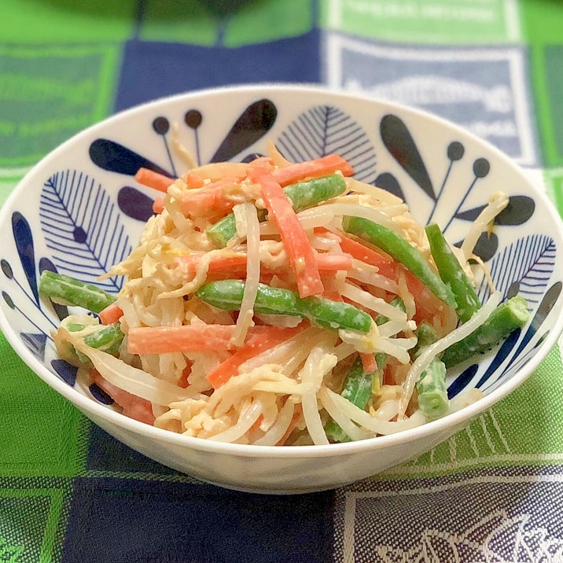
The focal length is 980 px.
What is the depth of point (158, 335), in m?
0.267
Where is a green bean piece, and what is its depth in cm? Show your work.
Pixel: (286, 305)
Endpoints: (198, 289), (371, 321)
Size in pixels = √((371 − 198)² + (321 − 289)²) = 176 px
Actual size ≈ 4.8 cm
Depth = focal length × actual size / size in pixels = 980 × 4.8 / 176 = 26.7 cm
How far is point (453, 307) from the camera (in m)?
0.290
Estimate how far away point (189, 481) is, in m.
0.275
